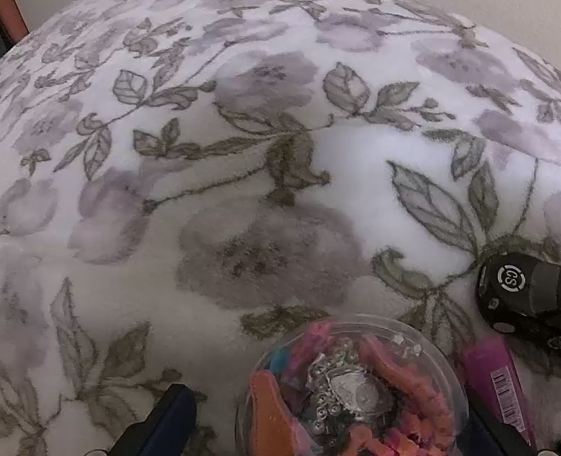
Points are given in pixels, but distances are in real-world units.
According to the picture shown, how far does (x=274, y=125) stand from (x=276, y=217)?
5.6 cm

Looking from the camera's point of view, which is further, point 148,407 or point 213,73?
point 213,73

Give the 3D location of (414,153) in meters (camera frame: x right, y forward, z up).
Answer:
(0.063, 0.155, 0.038)

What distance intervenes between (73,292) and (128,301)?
31 mm

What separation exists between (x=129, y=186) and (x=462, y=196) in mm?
164

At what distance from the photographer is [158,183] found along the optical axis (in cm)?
16.3

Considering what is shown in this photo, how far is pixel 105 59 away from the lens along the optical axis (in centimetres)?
24.6

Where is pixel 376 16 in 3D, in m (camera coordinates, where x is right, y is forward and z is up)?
(0.071, 0.234, 0.178)

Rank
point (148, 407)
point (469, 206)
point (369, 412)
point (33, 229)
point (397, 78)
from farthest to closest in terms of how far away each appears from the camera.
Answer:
point (397, 78) > point (33, 229) > point (469, 206) > point (148, 407) > point (369, 412)

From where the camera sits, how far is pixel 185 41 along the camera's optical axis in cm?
23.6

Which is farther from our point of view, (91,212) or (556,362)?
(91,212)

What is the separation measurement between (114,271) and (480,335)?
0.158 metres

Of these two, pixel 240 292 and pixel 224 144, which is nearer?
pixel 240 292

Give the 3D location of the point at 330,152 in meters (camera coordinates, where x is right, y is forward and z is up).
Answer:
(0.023, 0.160, 0.036)

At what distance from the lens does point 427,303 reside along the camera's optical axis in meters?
0.121

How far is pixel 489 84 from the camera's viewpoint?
0.187 metres

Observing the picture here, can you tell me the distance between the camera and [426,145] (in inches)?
6.10

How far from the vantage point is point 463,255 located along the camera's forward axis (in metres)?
0.130

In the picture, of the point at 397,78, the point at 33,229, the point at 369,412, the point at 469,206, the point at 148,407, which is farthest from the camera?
the point at 397,78

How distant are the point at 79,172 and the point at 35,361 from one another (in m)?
0.108

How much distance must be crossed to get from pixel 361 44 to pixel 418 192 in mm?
130

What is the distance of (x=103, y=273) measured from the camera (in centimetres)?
13.9

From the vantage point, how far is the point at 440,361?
0.091 metres
